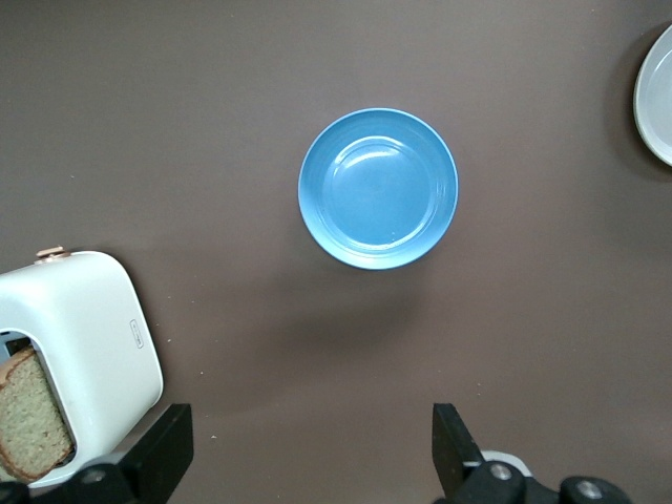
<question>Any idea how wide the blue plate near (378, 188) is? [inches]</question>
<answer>Close to 8in.</answer>
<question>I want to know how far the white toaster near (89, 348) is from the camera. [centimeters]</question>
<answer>Somewhere near 43cm.</answer>
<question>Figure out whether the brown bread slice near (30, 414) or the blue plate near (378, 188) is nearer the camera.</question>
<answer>I'd say the brown bread slice.</answer>
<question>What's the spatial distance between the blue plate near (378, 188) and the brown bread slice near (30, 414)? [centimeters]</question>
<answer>Around 44cm.</answer>
